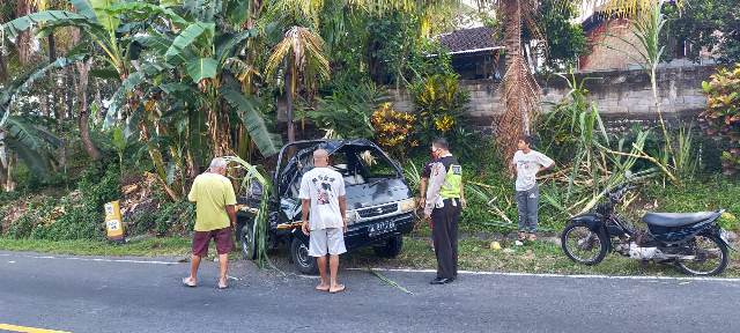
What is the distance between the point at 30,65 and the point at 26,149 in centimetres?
391

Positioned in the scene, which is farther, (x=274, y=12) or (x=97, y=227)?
(x=97, y=227)

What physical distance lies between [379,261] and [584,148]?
4529mm

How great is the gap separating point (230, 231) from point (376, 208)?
1859 millimetres

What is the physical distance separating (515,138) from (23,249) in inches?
402

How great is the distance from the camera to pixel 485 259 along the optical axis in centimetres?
862

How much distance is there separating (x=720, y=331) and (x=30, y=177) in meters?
17.9

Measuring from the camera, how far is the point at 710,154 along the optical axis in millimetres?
10914

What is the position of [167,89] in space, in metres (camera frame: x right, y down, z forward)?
(-3.56, -1.35, 10.96)

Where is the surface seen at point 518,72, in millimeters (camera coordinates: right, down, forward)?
(2492, -1581, 10484)

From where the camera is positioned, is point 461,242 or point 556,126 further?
point 556,126

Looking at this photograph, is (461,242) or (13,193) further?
(13,193)

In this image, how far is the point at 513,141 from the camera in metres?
10.5

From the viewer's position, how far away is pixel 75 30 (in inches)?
648

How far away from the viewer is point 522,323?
574 centimetres

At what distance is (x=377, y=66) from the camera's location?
49.6 feet

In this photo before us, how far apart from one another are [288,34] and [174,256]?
14.0 ft

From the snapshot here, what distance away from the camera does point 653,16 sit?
34.3ft

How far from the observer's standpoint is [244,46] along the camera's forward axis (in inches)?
475

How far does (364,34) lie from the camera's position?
46.3 feet

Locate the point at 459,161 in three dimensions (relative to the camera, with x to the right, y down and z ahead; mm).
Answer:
(1869, -109, 13039)

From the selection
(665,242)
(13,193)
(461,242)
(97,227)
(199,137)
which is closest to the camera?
(665,242)

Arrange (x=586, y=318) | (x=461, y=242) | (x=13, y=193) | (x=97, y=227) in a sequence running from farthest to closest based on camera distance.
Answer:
(x=13, y=193), (x=97, y=227), (x=461, y=242), (x=586, y=318)
